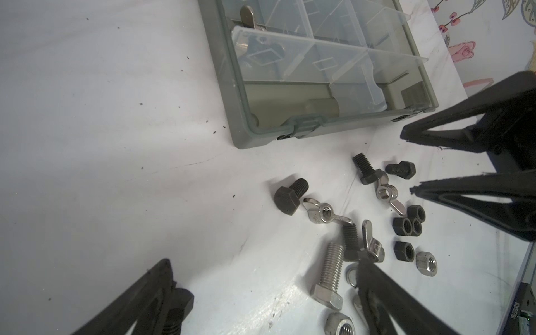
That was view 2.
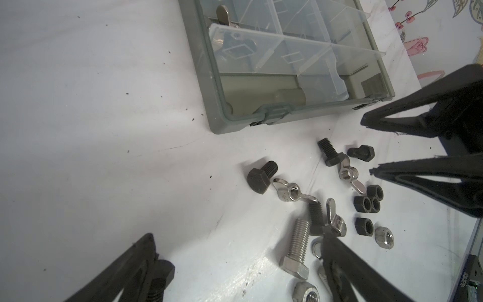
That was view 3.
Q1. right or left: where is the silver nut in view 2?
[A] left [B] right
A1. [B] right

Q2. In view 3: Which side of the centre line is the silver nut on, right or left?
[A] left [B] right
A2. [B] right

